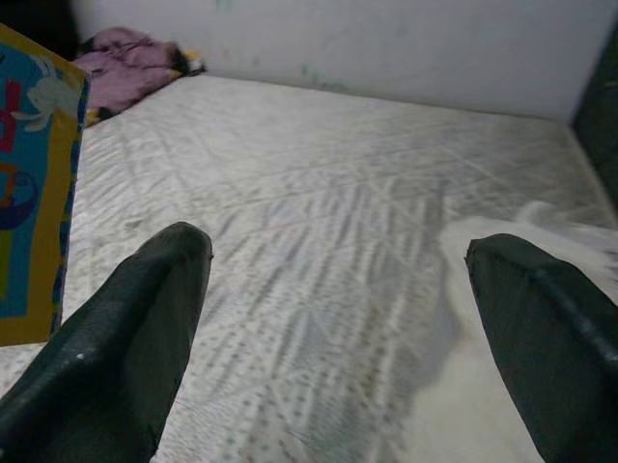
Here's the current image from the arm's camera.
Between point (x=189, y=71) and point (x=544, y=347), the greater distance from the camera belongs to point (x=189, y=71).
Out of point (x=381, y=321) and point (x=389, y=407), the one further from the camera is point (x=381, y=321).
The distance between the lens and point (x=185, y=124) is 1078 millimetres.
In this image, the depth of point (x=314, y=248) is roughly 666 millimetres.
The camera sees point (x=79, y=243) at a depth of 667 millimetres.
